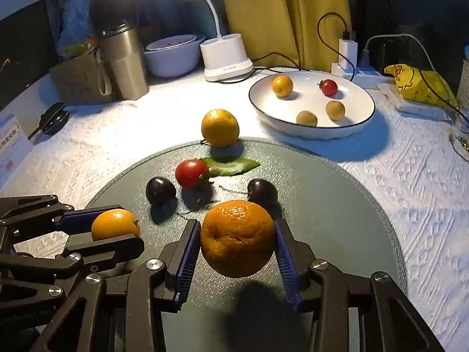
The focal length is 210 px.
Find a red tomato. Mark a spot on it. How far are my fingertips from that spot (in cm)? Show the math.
Where the fingertips would meet: pixel (238, 227), depth ≈ 12.9 cm
Red tomato: pixel (191, 173), depth ≈ 18.9 cm
Ahead = object depth - fingertip depth = 18.9 - 12.9 = 6.0 cm
Right of the fingertips ≈ -4.2 cm
Down from the fingertips ≈ -3.2 cm
Total distance = √(ahead² + right² + down²) = √(6.0² + (-4.2)² + (-3.2)²) = 8.0 cm
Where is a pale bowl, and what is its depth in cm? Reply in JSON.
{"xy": [172, 54], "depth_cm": 38.4}
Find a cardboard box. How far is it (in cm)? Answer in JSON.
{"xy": [78, 79], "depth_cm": 37.0}
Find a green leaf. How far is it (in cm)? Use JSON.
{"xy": [232, 165], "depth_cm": 22.1}
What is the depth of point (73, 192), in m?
0.224
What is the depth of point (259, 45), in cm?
42.2
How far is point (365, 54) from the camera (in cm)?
32.8
